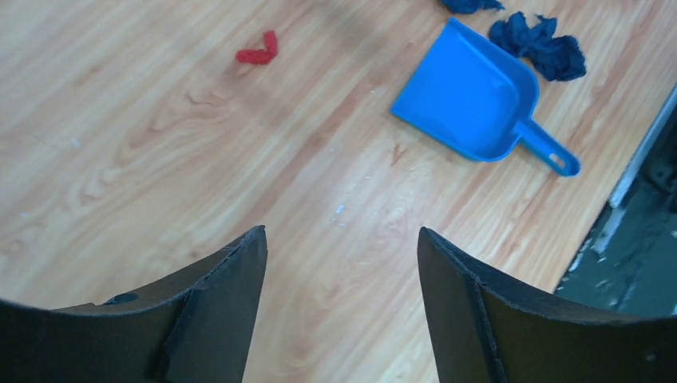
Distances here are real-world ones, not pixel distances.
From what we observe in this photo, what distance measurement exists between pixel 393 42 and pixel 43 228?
33.6 cm

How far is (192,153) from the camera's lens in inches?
11.30

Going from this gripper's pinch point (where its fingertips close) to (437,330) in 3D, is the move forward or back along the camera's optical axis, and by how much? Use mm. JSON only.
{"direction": "back", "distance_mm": 35}

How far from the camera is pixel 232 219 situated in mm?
286

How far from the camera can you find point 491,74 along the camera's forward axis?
34.9 cm

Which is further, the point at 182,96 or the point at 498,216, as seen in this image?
the point at 498,216

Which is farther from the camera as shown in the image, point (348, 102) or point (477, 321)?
point (348, 102)

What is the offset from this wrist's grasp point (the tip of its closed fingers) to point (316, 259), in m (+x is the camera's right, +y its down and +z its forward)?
(-0.023, 0.038, 0.144)

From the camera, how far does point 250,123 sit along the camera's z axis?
29.9cm

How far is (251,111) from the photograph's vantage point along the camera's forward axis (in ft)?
0.987

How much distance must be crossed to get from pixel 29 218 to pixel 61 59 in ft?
0.426

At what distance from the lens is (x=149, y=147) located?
0.281 meters

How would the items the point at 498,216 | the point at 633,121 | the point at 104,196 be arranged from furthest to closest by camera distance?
the point at 633,121 → the point at 498,216 → the point at 104,196

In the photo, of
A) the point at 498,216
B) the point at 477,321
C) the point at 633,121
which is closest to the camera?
the point at 477,321

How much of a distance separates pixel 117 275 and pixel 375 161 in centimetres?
23.0

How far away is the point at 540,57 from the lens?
34.8cm

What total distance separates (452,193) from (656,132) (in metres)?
0.260

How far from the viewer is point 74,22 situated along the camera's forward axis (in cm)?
28.4

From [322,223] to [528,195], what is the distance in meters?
0.207

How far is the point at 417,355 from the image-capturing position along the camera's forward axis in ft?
0.977

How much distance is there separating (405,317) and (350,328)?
0.165 ft

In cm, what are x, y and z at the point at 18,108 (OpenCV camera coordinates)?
(-25.5, -6.7, 26.7)

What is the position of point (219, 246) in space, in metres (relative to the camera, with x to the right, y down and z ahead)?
(-0.102, 0.042, 0.281)

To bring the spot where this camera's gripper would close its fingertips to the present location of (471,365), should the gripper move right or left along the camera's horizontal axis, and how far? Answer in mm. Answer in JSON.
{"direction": "right", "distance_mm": 33}

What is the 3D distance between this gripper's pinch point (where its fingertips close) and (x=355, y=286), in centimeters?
16.0

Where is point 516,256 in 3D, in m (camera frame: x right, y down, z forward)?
(0.164, 0.059, 0.328)
